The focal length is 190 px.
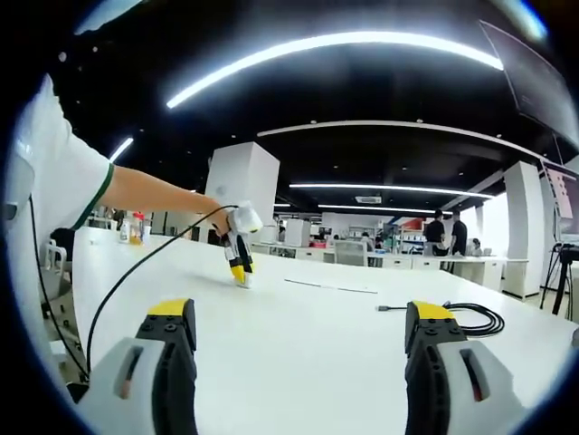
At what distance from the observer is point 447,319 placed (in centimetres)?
6.8

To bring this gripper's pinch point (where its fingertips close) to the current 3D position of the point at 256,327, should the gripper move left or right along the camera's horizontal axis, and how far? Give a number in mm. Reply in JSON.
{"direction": "left", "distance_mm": 77}

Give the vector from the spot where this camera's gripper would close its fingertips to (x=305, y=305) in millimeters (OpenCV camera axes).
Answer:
(0, 124, 250)

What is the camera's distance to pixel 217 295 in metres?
0.363

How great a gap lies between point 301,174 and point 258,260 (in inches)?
168.77

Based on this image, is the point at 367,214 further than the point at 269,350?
Yes

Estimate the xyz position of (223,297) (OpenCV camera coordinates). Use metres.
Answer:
(-0.164, 0.163, 0.362)

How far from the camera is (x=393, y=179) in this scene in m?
4.516

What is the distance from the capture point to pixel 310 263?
3.648 ft

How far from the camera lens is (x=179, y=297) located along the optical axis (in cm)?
30.1

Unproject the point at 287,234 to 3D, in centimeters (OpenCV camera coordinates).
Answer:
(-19.2, 19.7, 290.3)

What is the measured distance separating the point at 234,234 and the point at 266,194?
3.482 meters

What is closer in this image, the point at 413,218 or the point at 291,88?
the point at 291,88

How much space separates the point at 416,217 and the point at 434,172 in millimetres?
1936

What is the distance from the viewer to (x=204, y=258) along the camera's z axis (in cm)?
81.3

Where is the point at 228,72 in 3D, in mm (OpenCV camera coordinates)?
(-821, -1713, 1580)

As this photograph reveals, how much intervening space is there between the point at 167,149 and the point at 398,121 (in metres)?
4.926

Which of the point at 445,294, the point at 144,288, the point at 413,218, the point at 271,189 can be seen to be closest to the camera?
the point at 144,288

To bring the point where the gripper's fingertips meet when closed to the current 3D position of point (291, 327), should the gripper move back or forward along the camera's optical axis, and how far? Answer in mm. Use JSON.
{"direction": "forward", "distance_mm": 141}

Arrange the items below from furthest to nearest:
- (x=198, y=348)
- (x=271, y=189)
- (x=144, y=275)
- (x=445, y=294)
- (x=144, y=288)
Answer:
1. (x=271, y=189)
2. (x=445, y=294)
3. (x=144, y=275)
4. (x=144, y=288)
5. (x=198, y=348)

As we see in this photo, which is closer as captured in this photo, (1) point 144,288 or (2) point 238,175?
(1) point 144,288

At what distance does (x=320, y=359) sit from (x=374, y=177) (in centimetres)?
495.8

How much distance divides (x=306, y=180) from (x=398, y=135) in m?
3.024

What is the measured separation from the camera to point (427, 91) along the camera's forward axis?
168.1cm

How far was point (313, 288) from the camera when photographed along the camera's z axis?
52.9 cm

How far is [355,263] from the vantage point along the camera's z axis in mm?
2153

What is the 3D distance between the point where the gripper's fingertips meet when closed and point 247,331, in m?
0.174
